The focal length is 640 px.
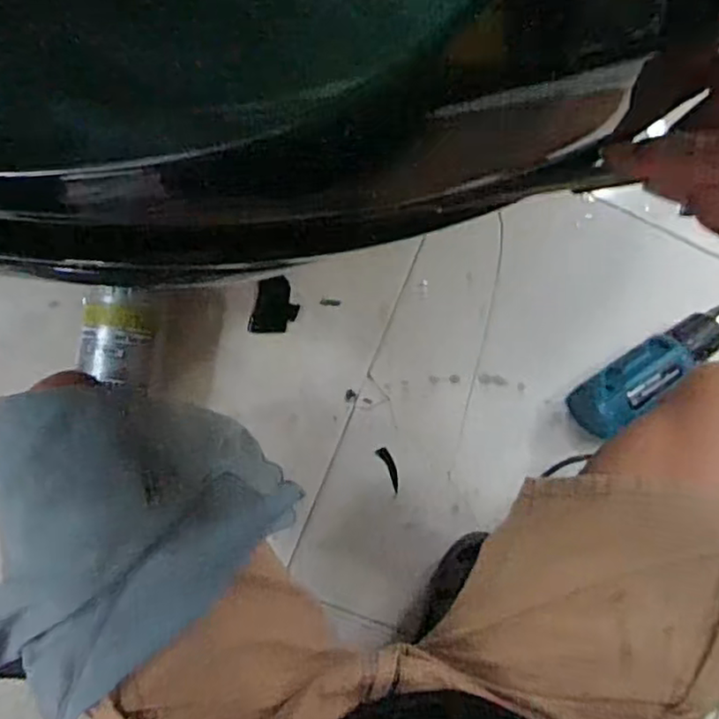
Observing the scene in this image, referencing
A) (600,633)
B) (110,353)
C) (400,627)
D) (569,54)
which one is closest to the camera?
(569,54)

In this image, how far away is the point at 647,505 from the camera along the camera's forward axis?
0.480 metres

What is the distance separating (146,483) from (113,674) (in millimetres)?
130

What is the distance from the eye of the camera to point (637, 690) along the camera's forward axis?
0.451 meters

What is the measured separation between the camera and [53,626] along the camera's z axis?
448 mm

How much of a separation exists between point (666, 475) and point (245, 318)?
1.589 feet

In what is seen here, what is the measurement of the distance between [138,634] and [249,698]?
0.298 feet

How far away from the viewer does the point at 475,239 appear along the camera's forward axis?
2.617 feet

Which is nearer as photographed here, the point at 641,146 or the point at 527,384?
the point at 641,146

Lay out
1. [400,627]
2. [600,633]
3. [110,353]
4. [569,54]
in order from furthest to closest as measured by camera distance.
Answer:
[400,627], [110,353], [600,633], [569,54]

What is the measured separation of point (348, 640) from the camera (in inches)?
29.51

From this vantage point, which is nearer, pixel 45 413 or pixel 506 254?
pixel 45 413

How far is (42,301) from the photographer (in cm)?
74.1

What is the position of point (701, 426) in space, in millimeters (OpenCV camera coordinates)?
(259, 51, 486)

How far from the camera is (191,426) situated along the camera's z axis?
54.5 centimetres

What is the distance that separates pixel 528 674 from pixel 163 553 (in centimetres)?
29.2

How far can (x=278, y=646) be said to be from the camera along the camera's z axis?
474 millimetres

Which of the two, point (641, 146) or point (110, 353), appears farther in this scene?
point (110, 353)

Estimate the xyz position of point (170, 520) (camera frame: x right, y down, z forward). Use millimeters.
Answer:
(-140, 119, 475)

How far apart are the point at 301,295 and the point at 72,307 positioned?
26.8cm

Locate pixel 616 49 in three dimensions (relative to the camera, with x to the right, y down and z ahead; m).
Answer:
(0.088, -0.107, 0.220)

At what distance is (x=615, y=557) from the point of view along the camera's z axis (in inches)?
19.12

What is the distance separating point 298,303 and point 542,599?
433 mm
